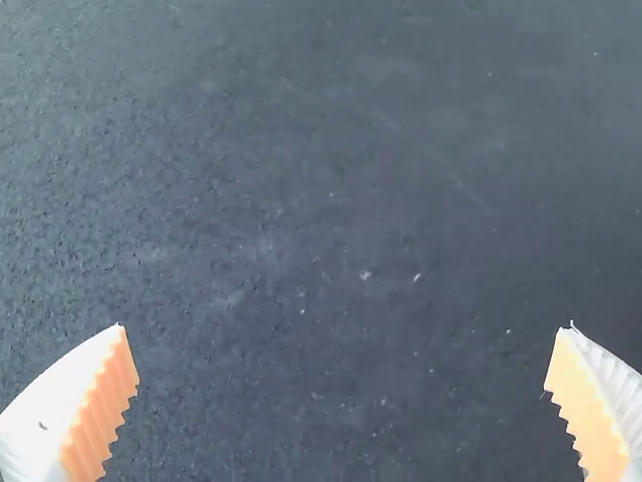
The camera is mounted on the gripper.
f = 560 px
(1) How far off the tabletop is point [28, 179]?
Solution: 0 mm
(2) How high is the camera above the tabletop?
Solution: 261 mm
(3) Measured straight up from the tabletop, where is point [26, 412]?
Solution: 160 mm
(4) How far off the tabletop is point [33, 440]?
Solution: 165 mm
